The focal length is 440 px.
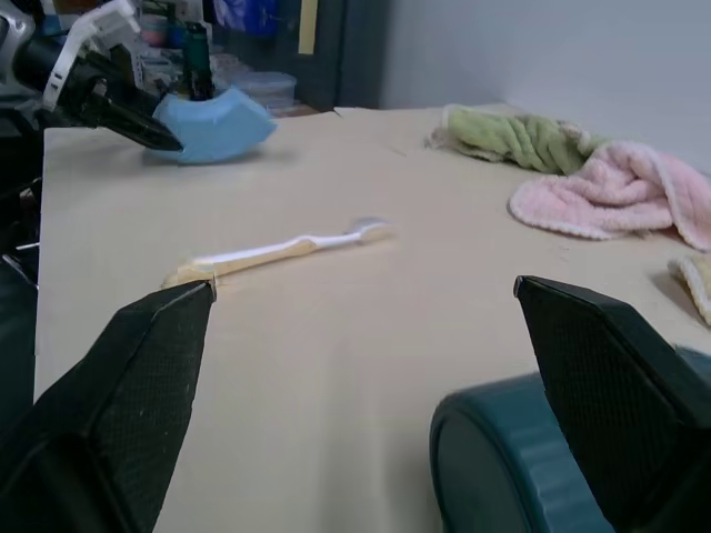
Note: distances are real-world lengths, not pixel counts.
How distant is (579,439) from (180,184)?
41.5 centimetres

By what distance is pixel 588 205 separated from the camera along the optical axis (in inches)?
17.04

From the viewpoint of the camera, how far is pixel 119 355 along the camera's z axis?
63mm

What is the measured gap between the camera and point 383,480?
187 millimetres

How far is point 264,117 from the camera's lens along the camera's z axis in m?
0.462

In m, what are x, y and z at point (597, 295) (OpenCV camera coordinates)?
(0.045, 0.006, 0.080)

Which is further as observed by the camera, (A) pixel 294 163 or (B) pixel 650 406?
(A) pixel 294 163

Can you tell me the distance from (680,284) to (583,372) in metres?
0.353

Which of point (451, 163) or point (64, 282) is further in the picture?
point (451, 163)

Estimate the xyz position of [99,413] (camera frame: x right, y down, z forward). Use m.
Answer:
(-0.032, 0.019, 0.054)

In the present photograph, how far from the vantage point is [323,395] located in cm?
22.4

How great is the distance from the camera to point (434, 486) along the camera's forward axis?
0.179 meters

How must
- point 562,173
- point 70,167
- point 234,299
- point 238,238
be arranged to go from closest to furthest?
point 234,299 → point 238,238 → point 70,167 → point 562,173

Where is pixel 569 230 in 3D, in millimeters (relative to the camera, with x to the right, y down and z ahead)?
(201, -30, 402)

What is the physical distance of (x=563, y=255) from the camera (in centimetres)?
37.3

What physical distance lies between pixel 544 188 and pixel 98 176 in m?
0.462

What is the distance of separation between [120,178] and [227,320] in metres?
0.244

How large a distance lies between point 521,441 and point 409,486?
7.2 cm

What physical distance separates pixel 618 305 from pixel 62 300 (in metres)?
0.301

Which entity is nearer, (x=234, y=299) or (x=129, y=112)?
(x=234, y=299)

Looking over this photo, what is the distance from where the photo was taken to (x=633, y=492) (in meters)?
0.063

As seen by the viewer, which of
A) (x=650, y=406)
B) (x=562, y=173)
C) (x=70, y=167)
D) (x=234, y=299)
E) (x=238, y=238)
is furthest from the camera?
(x=562, y=173)

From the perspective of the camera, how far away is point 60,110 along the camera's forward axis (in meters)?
0.379
